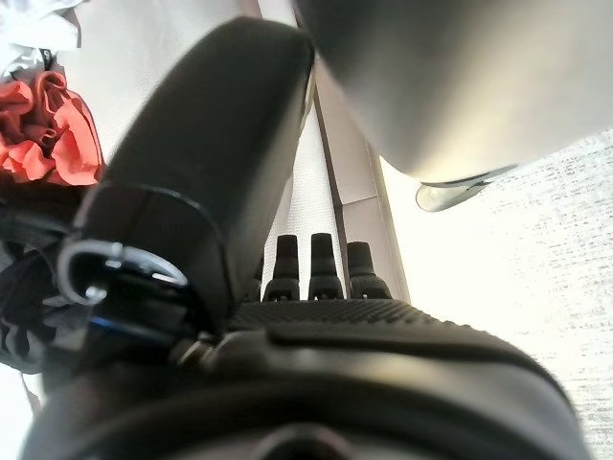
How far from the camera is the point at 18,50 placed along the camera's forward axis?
347 millimetres

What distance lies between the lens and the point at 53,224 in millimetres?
321

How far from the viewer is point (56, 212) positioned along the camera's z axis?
331mm

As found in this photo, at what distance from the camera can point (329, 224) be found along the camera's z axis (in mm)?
397

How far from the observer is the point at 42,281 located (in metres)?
0.33

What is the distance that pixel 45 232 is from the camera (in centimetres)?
31.9

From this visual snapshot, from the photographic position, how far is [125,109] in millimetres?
359

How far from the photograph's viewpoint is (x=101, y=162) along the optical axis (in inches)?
14.36

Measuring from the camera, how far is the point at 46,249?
32.3 cm
